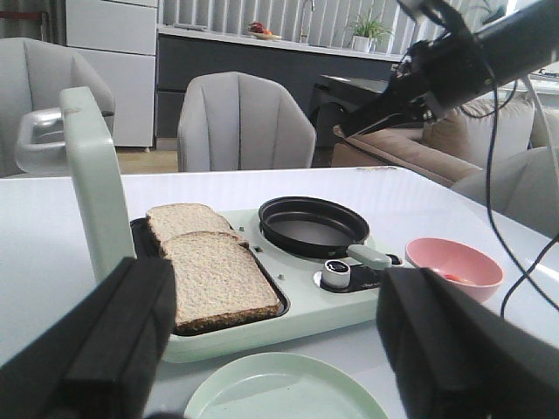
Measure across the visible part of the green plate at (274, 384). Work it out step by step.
Actual size ≈ 15.4 cm
Edges: (200, 385), (361, 385)
Apparent size = 361 - 200 = 161 px
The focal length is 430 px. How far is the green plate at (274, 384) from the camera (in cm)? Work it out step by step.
Distance = focal length × actual size / apparent size = 430 × 15.4 / 161 = 41.1 cm
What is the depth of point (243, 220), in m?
0.640
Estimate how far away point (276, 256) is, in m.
0.556
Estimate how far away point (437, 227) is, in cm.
86.9
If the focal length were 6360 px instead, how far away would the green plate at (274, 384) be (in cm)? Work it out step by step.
Distance = focal length × actual size / apparent size = 6360 × 15.4 / 161 = 608.3 cm
